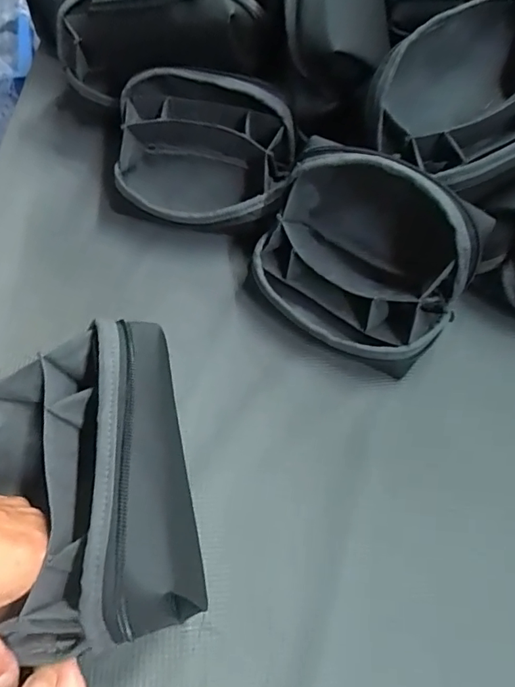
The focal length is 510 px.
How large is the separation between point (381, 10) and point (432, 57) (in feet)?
0.329

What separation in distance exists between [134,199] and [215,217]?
82 millimetres

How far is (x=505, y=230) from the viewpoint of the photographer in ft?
1.340

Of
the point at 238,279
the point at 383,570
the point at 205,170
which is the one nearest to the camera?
the point at 383,570

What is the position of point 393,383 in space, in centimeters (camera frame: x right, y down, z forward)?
(10.8, 3.2, 40.3)

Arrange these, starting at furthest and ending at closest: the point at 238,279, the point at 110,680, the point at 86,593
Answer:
1. the point at 238,279
2. the point at 110,680
3. the point at 86,593

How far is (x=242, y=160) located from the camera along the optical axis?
500 millimetres

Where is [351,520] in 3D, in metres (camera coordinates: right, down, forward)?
(0.066, 0.125, 0.357)

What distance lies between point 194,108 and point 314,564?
0.417 meters

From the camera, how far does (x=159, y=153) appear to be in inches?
20.44

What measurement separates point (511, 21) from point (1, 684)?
0.585 metres

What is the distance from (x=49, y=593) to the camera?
24.1 cm

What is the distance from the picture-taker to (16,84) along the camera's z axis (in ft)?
4.429

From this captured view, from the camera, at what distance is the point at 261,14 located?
460 millimetres

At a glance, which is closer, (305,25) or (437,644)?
(437,644)

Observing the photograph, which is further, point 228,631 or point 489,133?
point 489,133

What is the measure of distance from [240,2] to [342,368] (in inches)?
13.01

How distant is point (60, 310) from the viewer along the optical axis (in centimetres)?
52.8

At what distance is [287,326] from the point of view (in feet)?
1.435

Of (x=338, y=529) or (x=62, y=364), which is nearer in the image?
(x=62, y=364)

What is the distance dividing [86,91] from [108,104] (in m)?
0.030

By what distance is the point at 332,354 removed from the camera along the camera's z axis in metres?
0.420

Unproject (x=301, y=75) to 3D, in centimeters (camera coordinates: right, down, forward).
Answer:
(4.0, -24.4, 46.2)
